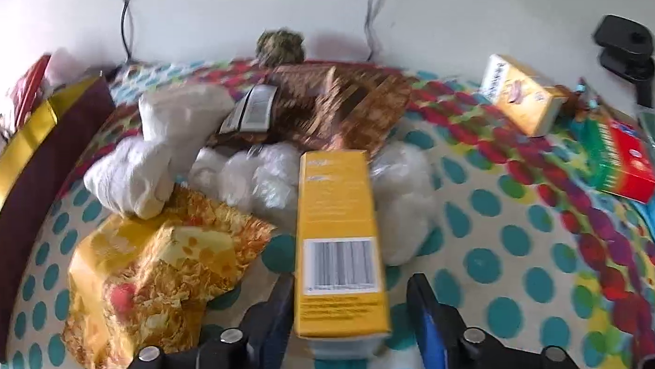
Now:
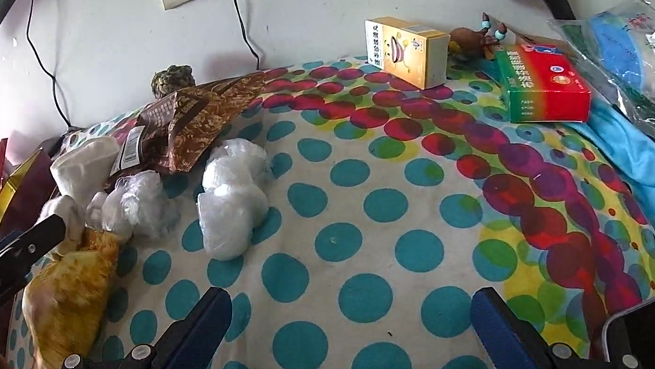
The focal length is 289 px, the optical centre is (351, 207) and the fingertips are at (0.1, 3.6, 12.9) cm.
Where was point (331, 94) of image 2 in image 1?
[455, 115]
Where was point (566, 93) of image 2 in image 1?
[641, 179]
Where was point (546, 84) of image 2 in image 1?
[627, 165]
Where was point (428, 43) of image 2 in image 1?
[552, 100]
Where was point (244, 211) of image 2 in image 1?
[425, 223]
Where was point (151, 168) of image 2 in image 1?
[284, 140]
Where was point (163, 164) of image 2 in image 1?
[310, 142]
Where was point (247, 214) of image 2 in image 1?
[426, 226]
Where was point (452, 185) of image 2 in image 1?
[558, 235]
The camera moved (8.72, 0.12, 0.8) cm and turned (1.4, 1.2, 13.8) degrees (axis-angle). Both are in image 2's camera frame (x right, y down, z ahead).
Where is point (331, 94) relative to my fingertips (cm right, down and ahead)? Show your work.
Match in image 1: (455, 115)
Lens distortion: too large to triangulate
Depth ≈ 24.5 cm
Right of the camera ≈ -1.8 cm
Down from the camera ≈ -10.1 cm
From the fingertips = (right, down, depth) - fingertips = (-1.8, -10.1, 24.5) - (0.1, 3.6, 12.9) = (-1.9, -13.7, 11.6) cm
Would the fingertips close on that exact spot? no
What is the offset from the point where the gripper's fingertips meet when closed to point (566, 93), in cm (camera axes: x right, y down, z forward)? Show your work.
Match in image 1: (641, 179)
Lens distortion: too large to triangulate
Depth ≈ 15.9 cm
Right of the camera ≈ 16.1 cm
Down from the camera ≈ -8.5 cm
From the fingertips = (right, down, depth) - fingertips = (16.1, -8.5, 15.9) - (0.1, 3.6, 12.9) = (16.0, -12.1, 3.0) cm
Would the fingertips close on that exact spot? no
